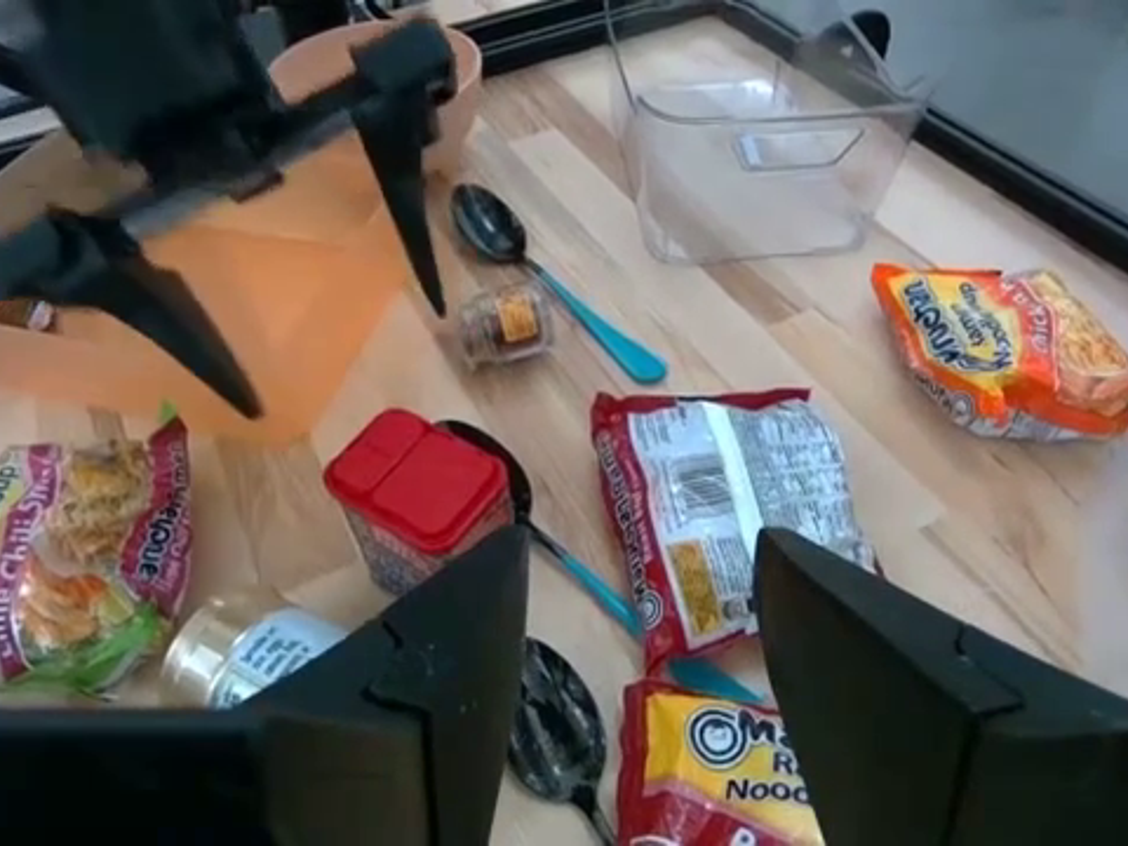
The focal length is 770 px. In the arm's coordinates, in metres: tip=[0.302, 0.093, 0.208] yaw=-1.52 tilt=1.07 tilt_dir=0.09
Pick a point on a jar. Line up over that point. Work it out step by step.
Jar: at (417, 492)
Spot straight below the gripper: below the picture
Gap right in the picture ≈ -0.078 m
Gap up in the picture ≈ 0.114 m
Picture right, in the arm's axes = (cos(yaw), sin(yaw)) = (cos(-1.52), sin(-1.52)) = (0.051, -0.999)
Picture up, in the arm's axes = (-sin(yaw), cos(yaw)) = (0.999, 0.051)
Move = gap right * picture right + gap up * picture up = -0.078 * (0.051, -0.999) + 0.114 * (0.999, 0.051) = (0.110, 0.084) m
Goal = tip + move = (0.302, 0.093) + (0.110, 0.084) = (0.412, 0.177) m
Distance to move = sqrt(0.110^2 + 0.084^2) = 0.138 m
Lined up already (within 0.02 m)? 0.138 >= 0.02, so no
